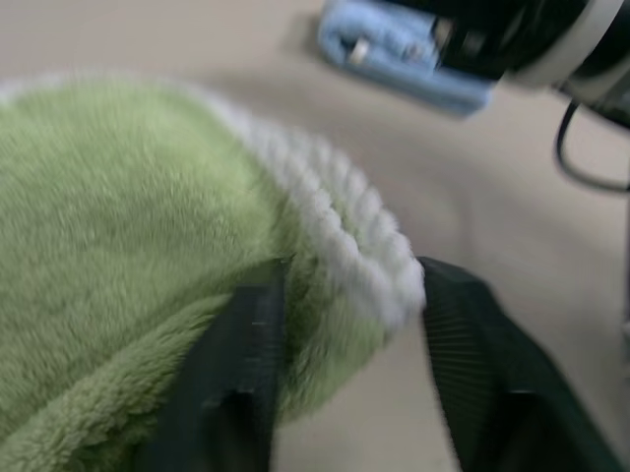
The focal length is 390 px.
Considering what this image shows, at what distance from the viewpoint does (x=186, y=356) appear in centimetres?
6.4

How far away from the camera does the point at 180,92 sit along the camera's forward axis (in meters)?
0.110

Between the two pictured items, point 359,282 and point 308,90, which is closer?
point 359,282

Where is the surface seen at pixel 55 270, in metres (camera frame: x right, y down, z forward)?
(-0.060, 0.008, 0.089)

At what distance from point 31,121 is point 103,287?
0.053 meters

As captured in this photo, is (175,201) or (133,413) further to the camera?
(175,201)

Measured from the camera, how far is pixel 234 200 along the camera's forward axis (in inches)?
3.99

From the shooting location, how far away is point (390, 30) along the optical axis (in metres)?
0.360

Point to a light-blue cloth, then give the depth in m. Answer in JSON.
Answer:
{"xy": [404, 54], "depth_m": 0.343}

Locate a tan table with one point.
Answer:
(512, 225)

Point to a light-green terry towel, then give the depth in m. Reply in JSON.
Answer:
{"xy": [127, 246], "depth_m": 0.093}

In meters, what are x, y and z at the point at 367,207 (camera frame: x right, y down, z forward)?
(0.014, -0.008, 0.104)

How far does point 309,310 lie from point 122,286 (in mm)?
44

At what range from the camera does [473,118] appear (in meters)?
0.377

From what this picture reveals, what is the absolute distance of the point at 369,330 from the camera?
82mm

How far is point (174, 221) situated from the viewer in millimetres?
95

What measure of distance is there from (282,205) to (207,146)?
0.025 m

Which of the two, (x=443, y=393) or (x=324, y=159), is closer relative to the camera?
(x=443, y=393)

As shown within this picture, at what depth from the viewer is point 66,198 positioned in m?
0.096
